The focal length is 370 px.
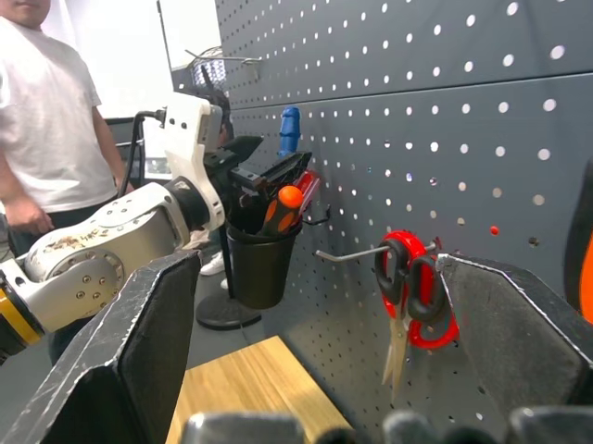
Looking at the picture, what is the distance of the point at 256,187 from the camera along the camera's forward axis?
33.0cm

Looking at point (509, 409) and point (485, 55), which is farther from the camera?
point (485, 55)

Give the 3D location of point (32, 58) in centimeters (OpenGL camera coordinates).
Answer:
(-71.5, 45.1, -100.3)

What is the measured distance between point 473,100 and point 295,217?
0.191 metres

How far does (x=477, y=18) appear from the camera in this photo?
0.704ft

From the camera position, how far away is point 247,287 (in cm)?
40.1

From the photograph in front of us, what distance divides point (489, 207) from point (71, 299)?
0.962 ft

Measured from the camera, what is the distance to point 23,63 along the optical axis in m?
0.987

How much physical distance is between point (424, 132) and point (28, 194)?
112.8cm

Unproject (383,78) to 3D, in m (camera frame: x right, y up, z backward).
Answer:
(0.072, 0.115, -0.292)

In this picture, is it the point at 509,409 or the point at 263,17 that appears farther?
the point at 263,17

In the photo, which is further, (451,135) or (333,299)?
(333,299)

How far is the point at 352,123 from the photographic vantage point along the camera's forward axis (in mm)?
339

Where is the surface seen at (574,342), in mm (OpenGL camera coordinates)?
(47, -20, -61)

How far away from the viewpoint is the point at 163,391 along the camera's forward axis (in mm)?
73

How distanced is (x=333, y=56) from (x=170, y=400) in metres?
0.339

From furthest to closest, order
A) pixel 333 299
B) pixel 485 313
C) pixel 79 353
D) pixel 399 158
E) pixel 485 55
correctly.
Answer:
pixel 333 299 → pixel 399 158 → pixel 485 55 → pixel 485 313 → pixel 79 353

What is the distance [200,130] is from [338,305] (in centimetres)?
26.2

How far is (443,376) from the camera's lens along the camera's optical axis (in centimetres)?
30.1

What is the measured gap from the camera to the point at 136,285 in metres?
0.077

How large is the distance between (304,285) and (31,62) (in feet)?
3.347

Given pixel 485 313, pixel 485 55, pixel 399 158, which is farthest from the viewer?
pixel 399 158

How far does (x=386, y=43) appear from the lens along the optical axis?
0.284 meters
